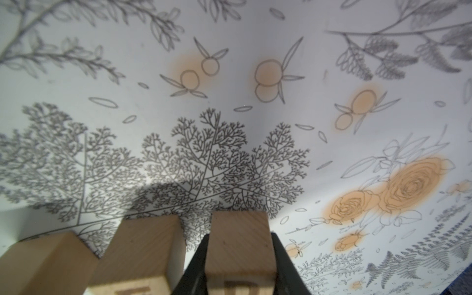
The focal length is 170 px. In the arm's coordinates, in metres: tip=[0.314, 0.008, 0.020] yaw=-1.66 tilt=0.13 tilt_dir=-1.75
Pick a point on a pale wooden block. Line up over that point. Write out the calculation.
Pale wooden block: at (240, 263)
Spot straight below the gripper: (237, 229)
Error right in the image: about -0.003 m
Error up in the image: about 0.018 m (measured parallel to the ground, though from here the point appears below the landing spot)
Image right, in the arm's axes = (cos(yaw), sin(yaw)) = (cos(-1.66), sin(-1.66)) = (-0.089, -0.996)
Image up, in the arm's axes = (-sin(yaw), cos(yaw)) = (0.996, -0.089)
Move = error right * image right + error up * image up = -0.003 * (-0.089, -0.996) + 0.018 * (0.996, -0.089) = (0.018, 0.001) m
Target = tip + move = (0.314, 0.008) + (0.018, 0.001) = (0.332, 0.009) m
Distance to move = sqrt(0.018^2 + 0.001^2) = 0.018 m
Lined up before moving (within 0.02 m)? 0.018 < 0.02, so yes
